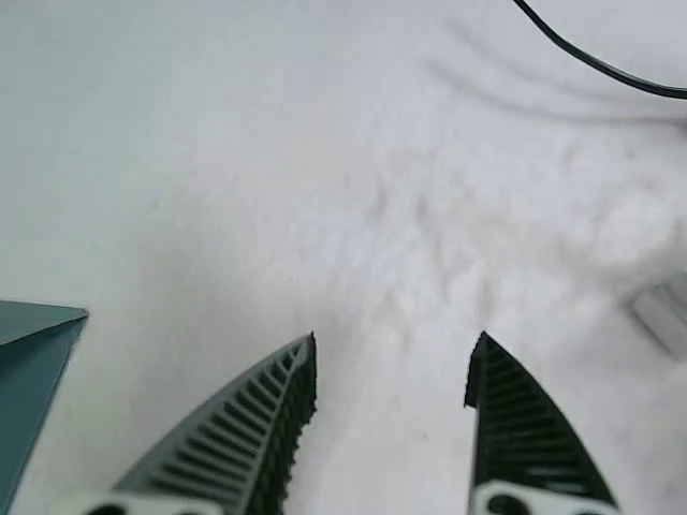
Please give distance of the point at [502, 171] from the table seen at [214, 160]. Answer in metres. Use a full sentence.
Answer: As the crow flies, the point at [502, 171] to the table seen at [214, 160] is 0.154 m.
Say the depth of the table seen at [214, 160]. Answer in metres. Use a full sentence.
Answer: The table seen at [214, 160] appears at a camera distance of 0.270 m.
Could you figure out which of the point at [566, 19] and the point at [452, 367] is farther away? Use a full sentence.
Answer: Of the point at [566, 19] and the point at [452, 367], the one farther from the camera is the point at [566, 19].
Give the depth of the point at [433, 217] relative to the camera. Answer in metres. Use a full sentence.
Answer: Seen from the camera, the point at [433, 217] lies at a depth of 0.231 m.
Less than 0.097 m between the lens and the point at [188, 263]?
Answer: No.
Range to the point at [502, 171]? Answer in metres. Use a full sentence.
Answer: The range from the camera to the point at [502, 171] is 0.236 m.
If you measured from the camera, would the point at [452, 318] or the point at [8, 247] be closer? Use a full sentence.
Answer: Measured from the camera, the closer of the point at [452, 318] and the point at [8, 247] is the point at [452, 318].
